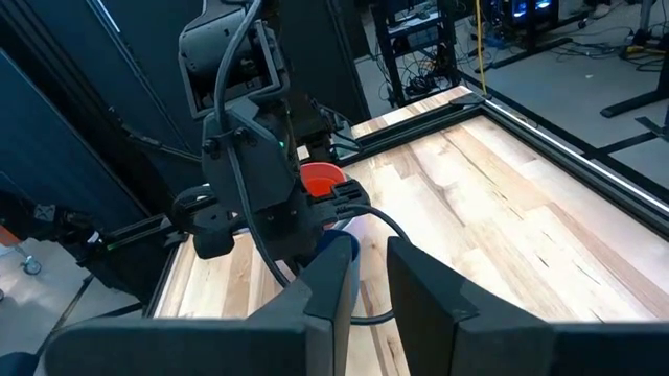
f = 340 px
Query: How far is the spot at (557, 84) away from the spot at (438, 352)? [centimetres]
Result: ~329.0 centimeters.
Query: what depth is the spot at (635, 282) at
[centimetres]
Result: ~36.5 centimeters.
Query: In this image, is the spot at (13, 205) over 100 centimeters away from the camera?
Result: No.
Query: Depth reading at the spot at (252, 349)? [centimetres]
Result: ~3.4 centimeters.
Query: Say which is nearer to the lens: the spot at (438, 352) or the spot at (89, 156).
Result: The spot at (438, 352).
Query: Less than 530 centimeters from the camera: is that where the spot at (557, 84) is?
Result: Yes.
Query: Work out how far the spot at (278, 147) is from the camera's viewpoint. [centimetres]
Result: ~23.5 centimeters.
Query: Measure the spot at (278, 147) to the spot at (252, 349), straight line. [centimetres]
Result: ~20.8 centimeters.
